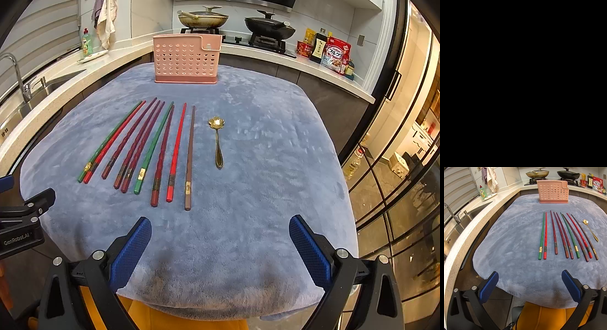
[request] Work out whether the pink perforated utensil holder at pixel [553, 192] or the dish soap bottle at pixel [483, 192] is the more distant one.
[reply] The dish soap bottle.
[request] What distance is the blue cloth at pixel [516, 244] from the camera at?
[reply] Approximately 24.8 cm.
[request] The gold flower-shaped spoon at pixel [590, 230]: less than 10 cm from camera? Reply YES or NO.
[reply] NO.
